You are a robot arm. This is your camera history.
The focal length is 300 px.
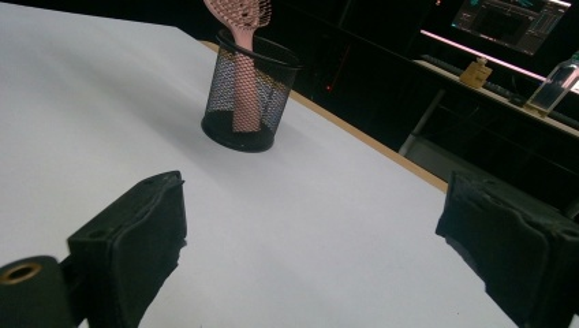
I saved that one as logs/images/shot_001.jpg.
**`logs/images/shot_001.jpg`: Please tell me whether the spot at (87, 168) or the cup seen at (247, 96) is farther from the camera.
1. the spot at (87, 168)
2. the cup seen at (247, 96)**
2

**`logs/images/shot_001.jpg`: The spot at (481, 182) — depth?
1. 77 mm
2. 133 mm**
1

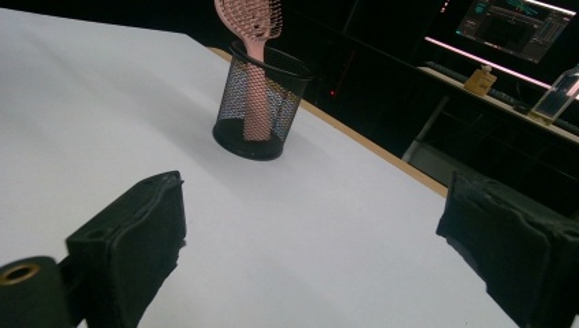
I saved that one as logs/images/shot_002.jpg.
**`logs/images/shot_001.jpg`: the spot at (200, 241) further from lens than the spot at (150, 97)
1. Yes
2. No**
2

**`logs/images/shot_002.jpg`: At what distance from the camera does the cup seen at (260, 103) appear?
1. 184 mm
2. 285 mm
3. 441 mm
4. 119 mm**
2

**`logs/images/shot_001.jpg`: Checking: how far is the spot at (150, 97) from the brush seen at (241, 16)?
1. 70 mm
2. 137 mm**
2

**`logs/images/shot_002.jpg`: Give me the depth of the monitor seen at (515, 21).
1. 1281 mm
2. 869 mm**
1

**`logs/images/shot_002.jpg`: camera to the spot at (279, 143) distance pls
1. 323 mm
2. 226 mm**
1

